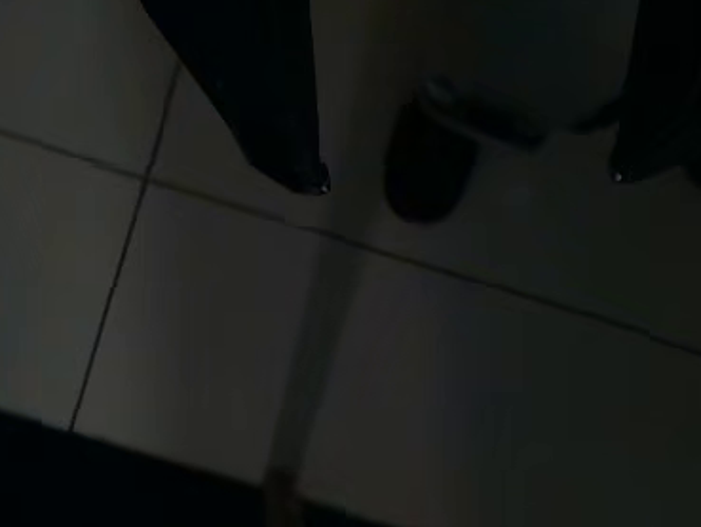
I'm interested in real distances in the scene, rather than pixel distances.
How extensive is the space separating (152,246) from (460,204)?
0.884ft

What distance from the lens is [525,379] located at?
657 mm

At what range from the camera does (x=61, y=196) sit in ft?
2.211

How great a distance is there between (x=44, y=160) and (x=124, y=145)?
0.070 m

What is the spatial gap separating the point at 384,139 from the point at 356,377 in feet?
0.683

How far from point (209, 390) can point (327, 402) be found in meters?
0.103

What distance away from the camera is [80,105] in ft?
2.202

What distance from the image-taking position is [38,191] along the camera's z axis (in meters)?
0.674

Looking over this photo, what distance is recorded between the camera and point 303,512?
666mm

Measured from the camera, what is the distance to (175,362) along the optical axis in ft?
2.205

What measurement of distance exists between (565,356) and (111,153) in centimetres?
43.3

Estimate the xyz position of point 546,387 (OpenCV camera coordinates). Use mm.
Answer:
(173, 109, 657)

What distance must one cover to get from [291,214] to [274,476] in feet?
0.753

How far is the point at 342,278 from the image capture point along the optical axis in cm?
66.3

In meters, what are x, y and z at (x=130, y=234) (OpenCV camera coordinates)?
(-0.190, -0.025, 0.672)

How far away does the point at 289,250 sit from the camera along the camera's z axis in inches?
26.19

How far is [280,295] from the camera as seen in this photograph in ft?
2.186

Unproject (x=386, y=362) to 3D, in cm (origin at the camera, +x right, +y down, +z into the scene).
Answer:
(3.2, 8.6, 66.2)
